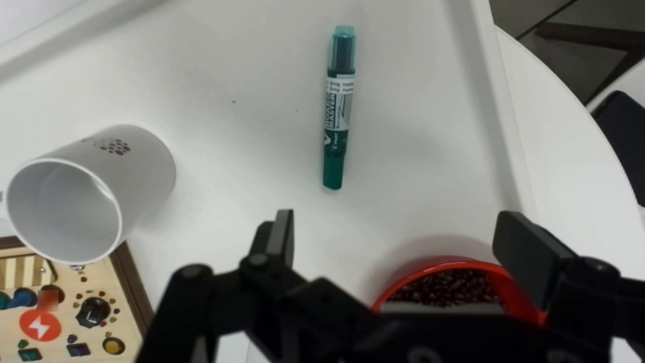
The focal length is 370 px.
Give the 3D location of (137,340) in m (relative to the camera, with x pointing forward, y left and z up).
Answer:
(0.372, 0.185, -0.160)

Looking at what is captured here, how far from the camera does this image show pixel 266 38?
0.300 meters

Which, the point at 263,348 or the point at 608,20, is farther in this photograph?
the point at 608,20

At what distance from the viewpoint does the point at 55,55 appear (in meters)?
0.309

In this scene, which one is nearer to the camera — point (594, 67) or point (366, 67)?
point (366, 67)

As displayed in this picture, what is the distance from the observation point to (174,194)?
0.352m

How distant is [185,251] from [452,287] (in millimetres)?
263

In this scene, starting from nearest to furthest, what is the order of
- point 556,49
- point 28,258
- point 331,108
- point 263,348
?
1. point 263,348
2. point 331,108
3. point 28,258
4. point 556,49

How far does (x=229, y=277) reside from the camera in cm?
11.7

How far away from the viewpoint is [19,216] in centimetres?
27.9

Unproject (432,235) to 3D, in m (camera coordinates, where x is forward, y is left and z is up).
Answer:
(0.363, -0.109, -0.053)

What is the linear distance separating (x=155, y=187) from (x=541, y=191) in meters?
0.347

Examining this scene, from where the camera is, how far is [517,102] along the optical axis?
0.315 m

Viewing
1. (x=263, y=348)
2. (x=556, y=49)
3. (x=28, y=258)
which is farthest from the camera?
(x=556, y=49)

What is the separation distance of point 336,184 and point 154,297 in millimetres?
232

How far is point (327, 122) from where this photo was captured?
1.019 feet

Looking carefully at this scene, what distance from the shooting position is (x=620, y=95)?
0.633 meters

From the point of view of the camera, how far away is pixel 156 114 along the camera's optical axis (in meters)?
0.324

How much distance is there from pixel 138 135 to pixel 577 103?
1.235 feet

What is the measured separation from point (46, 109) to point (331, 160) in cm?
25.4

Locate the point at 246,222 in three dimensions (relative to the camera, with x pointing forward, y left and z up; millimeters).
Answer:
(362, 74, -40)

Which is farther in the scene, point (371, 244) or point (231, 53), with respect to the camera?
point (371, 244)

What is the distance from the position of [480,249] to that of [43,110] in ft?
1.390
